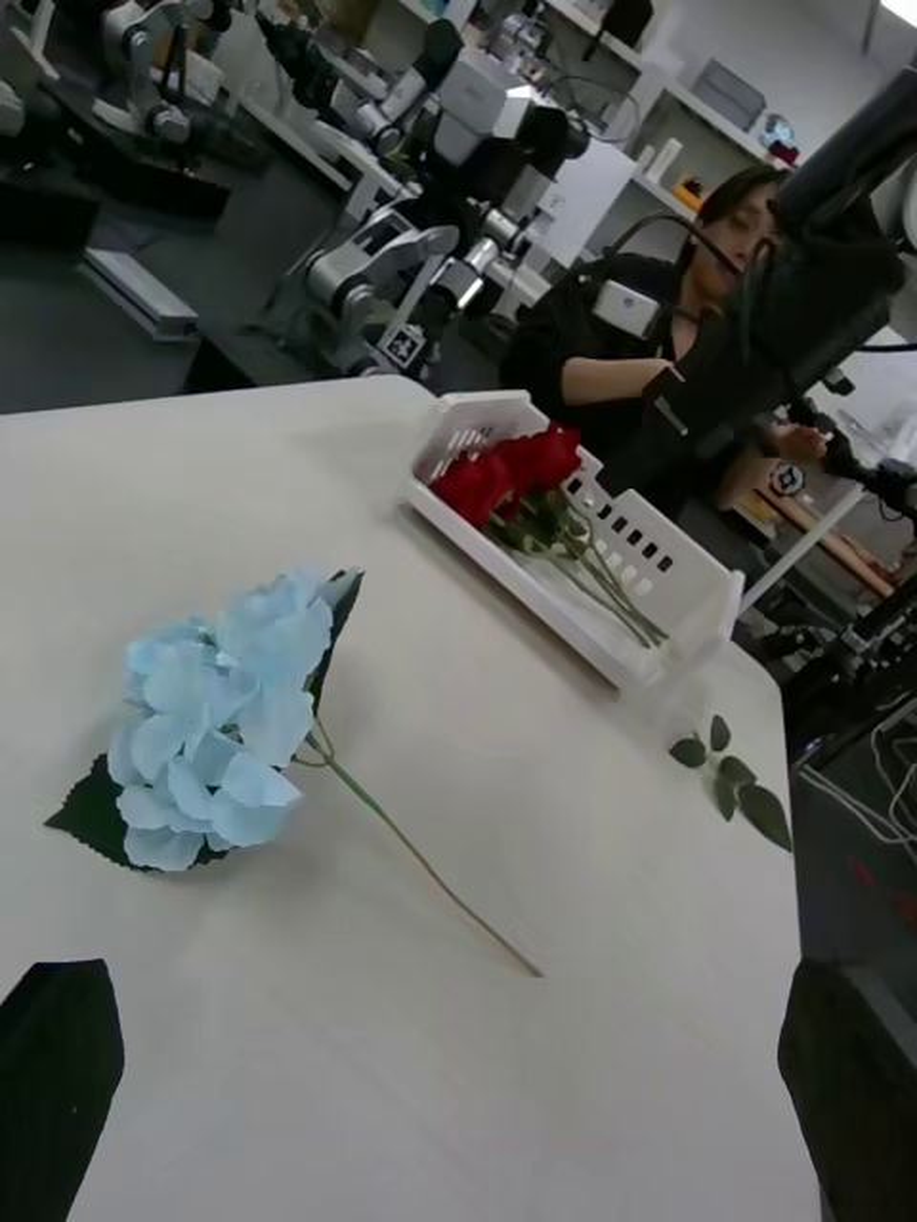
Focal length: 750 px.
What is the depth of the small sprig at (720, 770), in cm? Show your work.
Physical size ~ 12.2 cm
Edge pixels: (695, 734), (766, 837)
Size in the image = sqrt((766 - 695)**2 + (837 - 734)**2) = 125 px
Depth = focal length * physical size / size in the image = 750 * 12.2 / 125 = 73.2 cm
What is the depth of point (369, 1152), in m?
0.311
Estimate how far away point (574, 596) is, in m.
0.857
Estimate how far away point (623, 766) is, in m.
0.657
